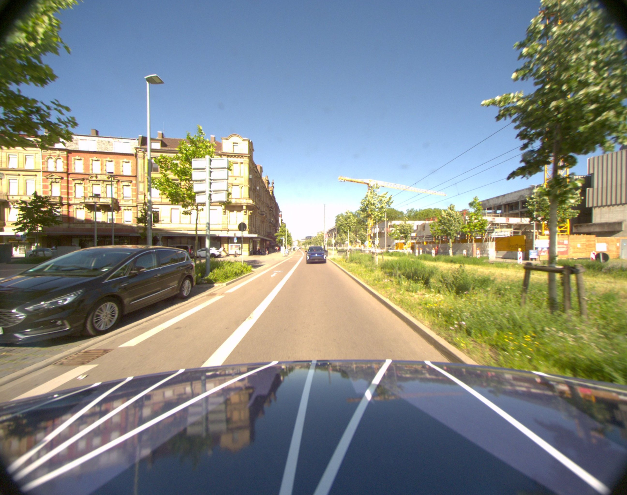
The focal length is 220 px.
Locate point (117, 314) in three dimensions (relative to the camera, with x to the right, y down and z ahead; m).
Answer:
(-3.94, 1.28, 4.39)

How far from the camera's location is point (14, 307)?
10.7ft

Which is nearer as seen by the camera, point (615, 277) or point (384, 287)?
point (384, 287)

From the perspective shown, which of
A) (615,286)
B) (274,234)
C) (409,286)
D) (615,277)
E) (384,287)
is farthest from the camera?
(274,234)

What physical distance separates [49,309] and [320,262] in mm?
18723

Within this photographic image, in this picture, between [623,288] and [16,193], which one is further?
[16,193]

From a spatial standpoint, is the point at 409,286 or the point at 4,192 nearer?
the point at 409,286

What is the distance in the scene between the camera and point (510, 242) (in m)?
29.3

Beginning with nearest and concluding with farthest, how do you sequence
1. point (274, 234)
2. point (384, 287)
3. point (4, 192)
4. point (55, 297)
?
point (55, 297)
point (384, 287)
point (4, 192)
point (274, 234)

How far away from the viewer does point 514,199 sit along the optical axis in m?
55.9

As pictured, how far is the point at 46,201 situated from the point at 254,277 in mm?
23877

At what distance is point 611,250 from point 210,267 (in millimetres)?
41951

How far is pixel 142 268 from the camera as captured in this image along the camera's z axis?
661 centimetres

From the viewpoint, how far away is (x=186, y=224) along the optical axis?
35371 millimetres

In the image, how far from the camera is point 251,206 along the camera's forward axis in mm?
35464

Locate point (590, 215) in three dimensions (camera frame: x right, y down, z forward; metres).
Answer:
(49.32, -6.11, 39.41)

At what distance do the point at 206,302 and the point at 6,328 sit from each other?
417cm

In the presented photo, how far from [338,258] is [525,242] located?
2438cm

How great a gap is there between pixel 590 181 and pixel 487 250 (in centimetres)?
3002

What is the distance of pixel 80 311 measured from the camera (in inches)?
145

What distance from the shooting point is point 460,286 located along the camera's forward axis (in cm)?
604

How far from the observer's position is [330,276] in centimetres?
1188

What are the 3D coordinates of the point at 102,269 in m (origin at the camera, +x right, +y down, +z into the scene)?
(-5.67, 0.52, 5.88)
